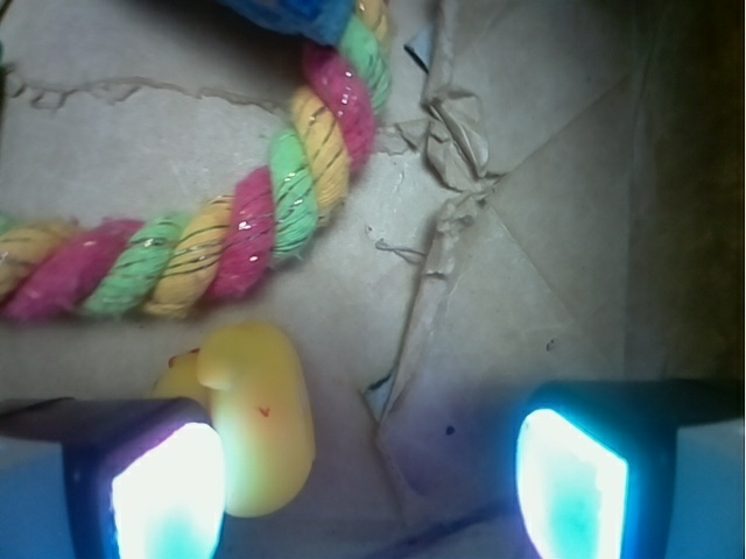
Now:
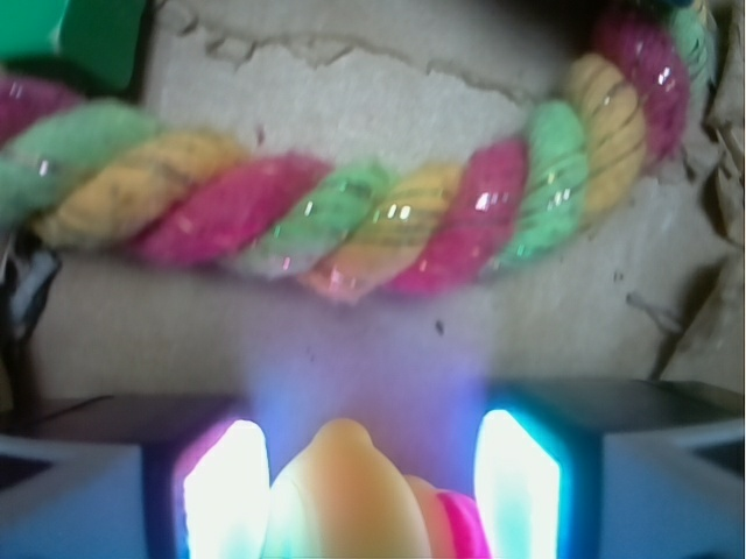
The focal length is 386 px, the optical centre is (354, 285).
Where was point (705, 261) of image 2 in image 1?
[434, 206]
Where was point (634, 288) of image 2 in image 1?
[381, 235]
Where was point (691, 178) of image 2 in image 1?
[412, 147]
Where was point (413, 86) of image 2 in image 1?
[189, 109]
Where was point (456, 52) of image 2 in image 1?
[219, 80]
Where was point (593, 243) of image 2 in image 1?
[344, 207]
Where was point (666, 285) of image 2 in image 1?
[406, 230]
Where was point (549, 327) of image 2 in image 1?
[320, 273]
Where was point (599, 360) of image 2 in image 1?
[364, 292]
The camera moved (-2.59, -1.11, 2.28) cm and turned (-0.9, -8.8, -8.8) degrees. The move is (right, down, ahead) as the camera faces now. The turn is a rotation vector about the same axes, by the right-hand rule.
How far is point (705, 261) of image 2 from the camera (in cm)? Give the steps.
Match in image 1: (434, 206)
Lens distortion: too large to triangulate
Depth ≈ 6.0 cm
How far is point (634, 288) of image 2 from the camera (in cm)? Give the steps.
Match in image 1: (381, 235)
Lens distortion: too large to triangulate
Depth ≈ 6.2 cm
